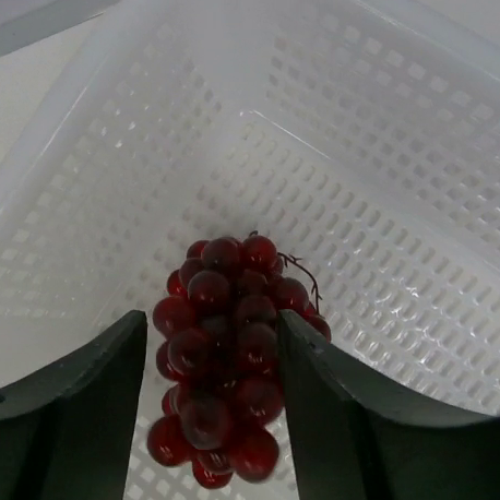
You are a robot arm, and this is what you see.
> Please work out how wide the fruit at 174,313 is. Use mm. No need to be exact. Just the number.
20
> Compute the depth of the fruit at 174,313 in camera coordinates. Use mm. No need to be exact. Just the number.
203
